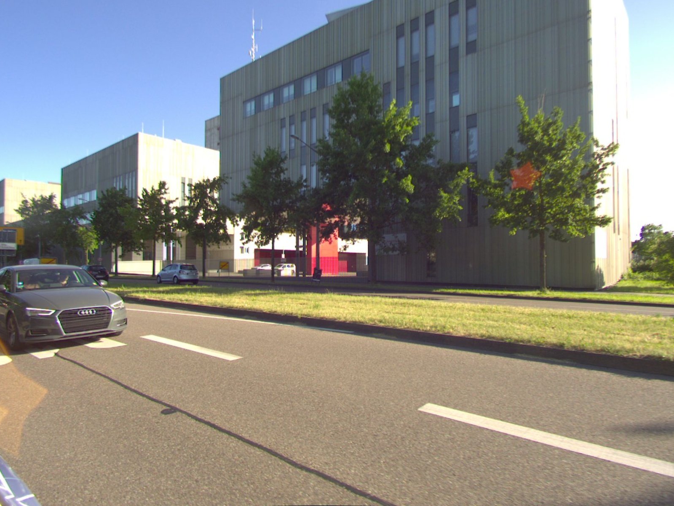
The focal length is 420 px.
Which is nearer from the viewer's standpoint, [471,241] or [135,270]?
[471,241]

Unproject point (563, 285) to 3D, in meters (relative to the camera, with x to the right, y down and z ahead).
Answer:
(13.82, 1.92, 26.13)

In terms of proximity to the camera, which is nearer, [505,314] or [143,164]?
[505,314]

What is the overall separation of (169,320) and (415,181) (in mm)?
17764

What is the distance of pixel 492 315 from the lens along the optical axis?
9485 mm

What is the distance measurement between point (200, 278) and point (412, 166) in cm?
1652

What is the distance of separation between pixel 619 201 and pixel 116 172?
69.5m

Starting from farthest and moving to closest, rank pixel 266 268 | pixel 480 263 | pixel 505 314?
pixel 266 268 > pixel 480 263 > pixel 505 314

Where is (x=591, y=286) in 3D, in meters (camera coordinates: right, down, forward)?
(14.96, 1.91, 25.21)

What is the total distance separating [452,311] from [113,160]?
74446mm

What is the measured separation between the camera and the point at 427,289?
2774 cm

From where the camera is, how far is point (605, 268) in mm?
27331

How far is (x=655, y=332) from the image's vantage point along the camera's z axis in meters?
7.28

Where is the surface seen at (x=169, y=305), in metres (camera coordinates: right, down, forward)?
(-5.31, 1.60, 13.11)

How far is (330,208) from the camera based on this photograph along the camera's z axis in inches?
1077

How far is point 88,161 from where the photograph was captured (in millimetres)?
77498

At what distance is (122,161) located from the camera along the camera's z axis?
2668 inches

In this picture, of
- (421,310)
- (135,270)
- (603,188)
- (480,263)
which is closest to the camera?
(421,310)

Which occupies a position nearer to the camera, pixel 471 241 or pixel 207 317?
pixel 207 317

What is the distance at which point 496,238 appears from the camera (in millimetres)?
28806

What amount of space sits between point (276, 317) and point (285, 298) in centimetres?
429

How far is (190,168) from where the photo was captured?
71.1m

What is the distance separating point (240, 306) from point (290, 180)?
105 ft
